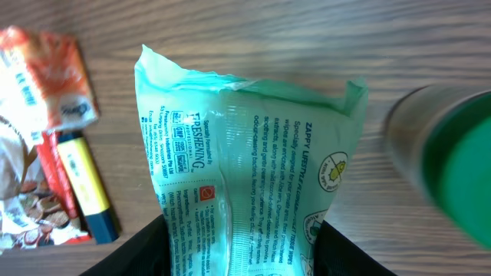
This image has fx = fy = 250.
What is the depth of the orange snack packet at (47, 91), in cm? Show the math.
Physical size ≈ 7.7 cm
Edges: (43, 32), (51, 129)
Apparent size = sqrt((51 - 43)^2 + (129 - 32)^2) = 97 px
Distance = focal length * physical size / apparent size = 250 * 7.7 / 97 = 19.8 cm
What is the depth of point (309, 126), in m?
0.07
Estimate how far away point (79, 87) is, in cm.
21.7
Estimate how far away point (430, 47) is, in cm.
15.8
